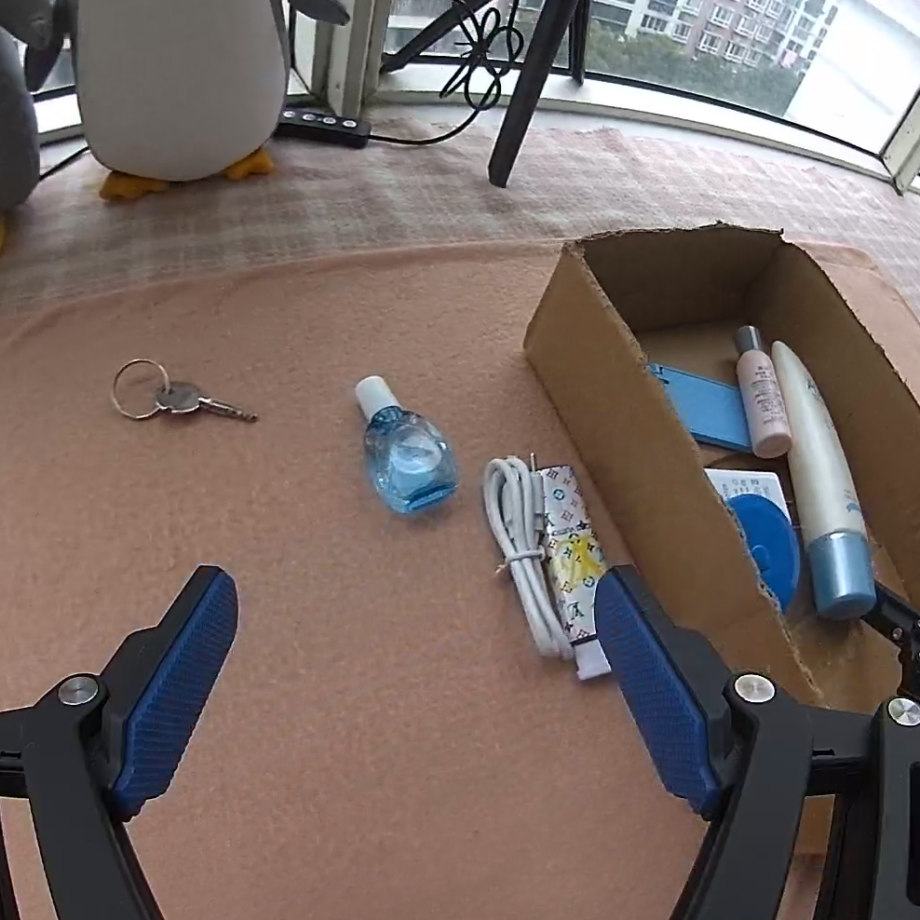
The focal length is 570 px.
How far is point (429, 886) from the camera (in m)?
0.133
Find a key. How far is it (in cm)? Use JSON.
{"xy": [182, 399], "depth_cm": 21.1}
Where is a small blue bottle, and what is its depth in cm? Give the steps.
Location: (409, 458)
Endpoints: (365, 458), (433, 424)
Size in the image = sqrt((433 - 365)^2 + (458 - 424)^2) = 76 px
Actual size ≈ 2.7 cm
Distance from the camera = focal length * actual size / size in the image = 570 * 2.7 / 76 = 20.2 cm
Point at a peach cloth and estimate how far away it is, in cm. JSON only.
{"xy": [404, 811], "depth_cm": 14.7}
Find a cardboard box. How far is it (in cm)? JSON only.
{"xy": [605, 349], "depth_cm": 19.4}
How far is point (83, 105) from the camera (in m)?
0.236
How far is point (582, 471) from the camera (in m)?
0.226
